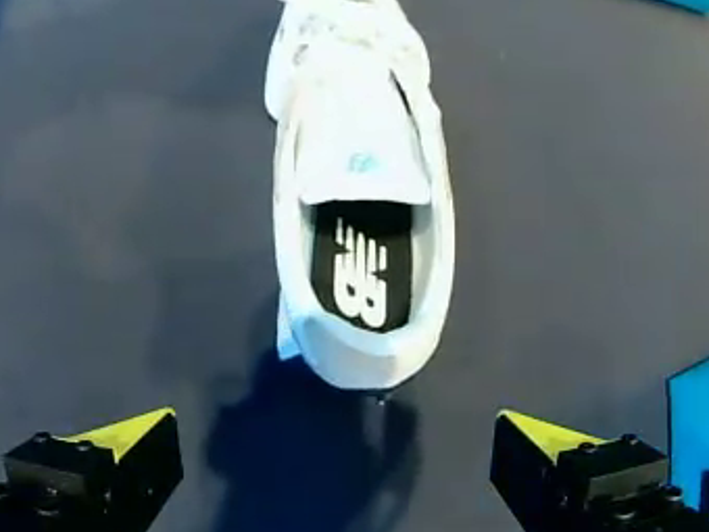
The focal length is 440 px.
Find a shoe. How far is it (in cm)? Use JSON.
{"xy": [361, 192], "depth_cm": 19.5}
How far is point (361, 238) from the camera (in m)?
0.25
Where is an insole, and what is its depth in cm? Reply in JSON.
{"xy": [361, 266], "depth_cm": 24.7}
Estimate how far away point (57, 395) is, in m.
0.26
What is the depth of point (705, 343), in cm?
29.4
